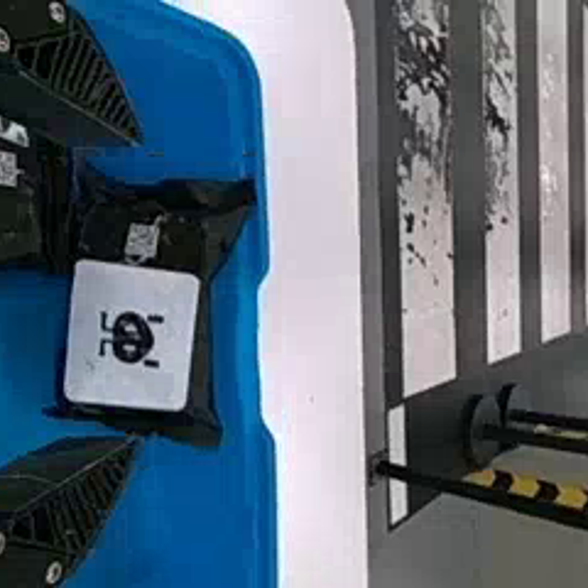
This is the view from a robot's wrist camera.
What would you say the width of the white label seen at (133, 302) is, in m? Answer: 0.055
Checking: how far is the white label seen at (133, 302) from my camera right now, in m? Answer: 0.240
